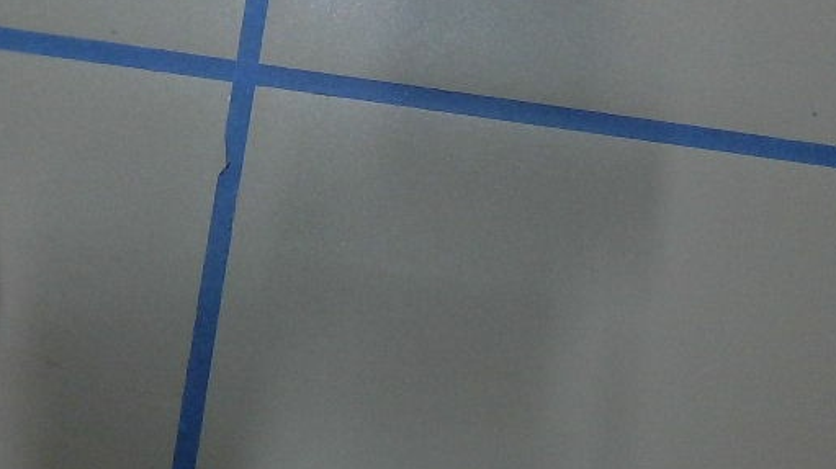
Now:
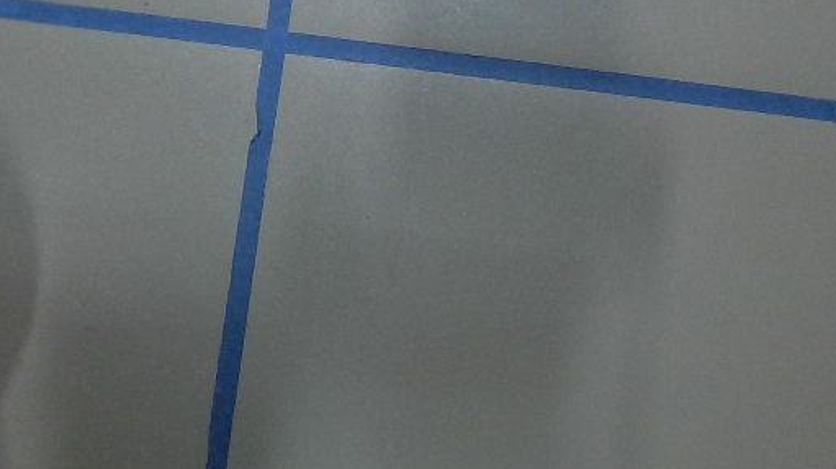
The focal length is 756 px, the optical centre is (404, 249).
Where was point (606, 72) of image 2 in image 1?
[579, 110]
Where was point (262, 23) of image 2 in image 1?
[233, 54]
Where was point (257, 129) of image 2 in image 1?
[226, 162]
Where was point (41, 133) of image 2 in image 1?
[5, 162]
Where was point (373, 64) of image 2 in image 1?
[345, 98]
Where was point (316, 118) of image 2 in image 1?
[286, 151]
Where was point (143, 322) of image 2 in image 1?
[106, 357]
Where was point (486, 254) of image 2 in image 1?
[456, 291]
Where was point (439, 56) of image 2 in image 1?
[411, 90]
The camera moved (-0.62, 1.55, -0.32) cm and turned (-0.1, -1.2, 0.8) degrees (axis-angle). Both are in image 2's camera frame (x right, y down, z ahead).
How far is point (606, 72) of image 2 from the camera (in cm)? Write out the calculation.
Same point in image 1: (579, 110)
Lens distortion: small
Corrected for the turn = (579, 110) rotated by (0.1, 1.2, -0.8) degrees = (594, 105)
Disparity in y = 105 − 72 = 33 px
Pixels from centre = 105 − 249 = -144 px
Depth = (focal length × move down − pixels from centre × move ahead) / disparity = (756 × 1.55 − (-144) × (-0.32)) / 33 = (1171.8 − 46.08) / 33 = 1125.72 / 33 = 34.1 cm
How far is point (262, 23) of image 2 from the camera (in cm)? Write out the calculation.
Same point in image 1: (233, 54)
Lens distortion: small
Corrected for the turn = (233, 54) rotated by (0.1, 1.2, -0.8) degrees = (247, 56)
Disparity in y = 56 − 23 = 33 px
Pixels from centre = 56 − 249 = -193 px
Depth = (focal length × move down − pixels from centre × move ahead) / disparity = (756 × 1.55 − (-193) × (-0.32)) / 33 = (1171.8 − 61.76) / 33 = 1110.04 / 33 = 33.6 cm
